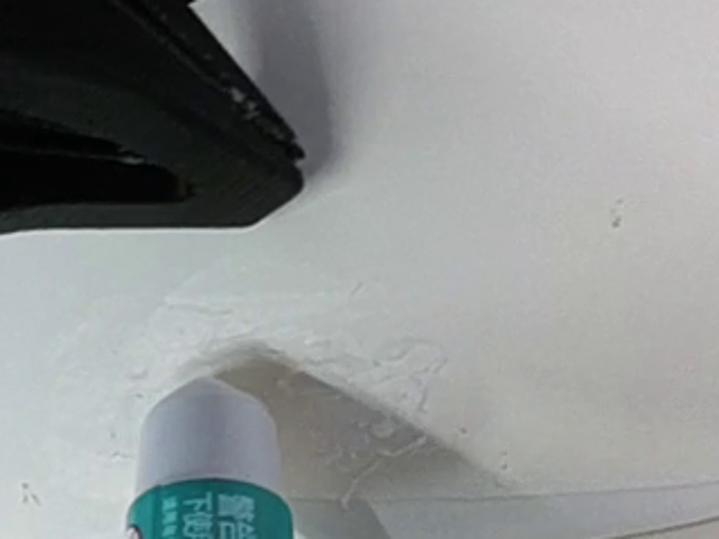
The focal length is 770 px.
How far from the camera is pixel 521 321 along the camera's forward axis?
0.108 meters

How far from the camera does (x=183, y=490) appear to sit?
9.3cm

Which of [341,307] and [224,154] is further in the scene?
[341,307]

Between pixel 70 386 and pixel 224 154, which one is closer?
pixel 224 154

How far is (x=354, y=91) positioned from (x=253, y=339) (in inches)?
1.62

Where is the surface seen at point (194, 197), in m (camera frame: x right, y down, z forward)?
(-0.022, -0.010, 0.101)

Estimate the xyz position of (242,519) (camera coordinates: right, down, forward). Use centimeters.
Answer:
(-1.4, 3.1, 9.1)

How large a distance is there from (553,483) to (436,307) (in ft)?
0.102

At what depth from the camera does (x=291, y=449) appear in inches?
4.69

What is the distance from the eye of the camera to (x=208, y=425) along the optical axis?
10.1 centimetres

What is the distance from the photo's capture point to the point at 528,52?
10.5 cm

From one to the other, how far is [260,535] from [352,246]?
1.74 inches

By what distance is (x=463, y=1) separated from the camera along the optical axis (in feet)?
0.349

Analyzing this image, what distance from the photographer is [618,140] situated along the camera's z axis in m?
0.102

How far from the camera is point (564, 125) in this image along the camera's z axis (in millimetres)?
104

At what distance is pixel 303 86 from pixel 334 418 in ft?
0.165

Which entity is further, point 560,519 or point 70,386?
point 70,386

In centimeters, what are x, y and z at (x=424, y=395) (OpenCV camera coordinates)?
(1.0, 1.8, 11.2)

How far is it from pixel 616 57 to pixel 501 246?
3.1cm

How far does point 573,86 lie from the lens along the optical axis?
103mm

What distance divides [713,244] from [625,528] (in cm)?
4.2
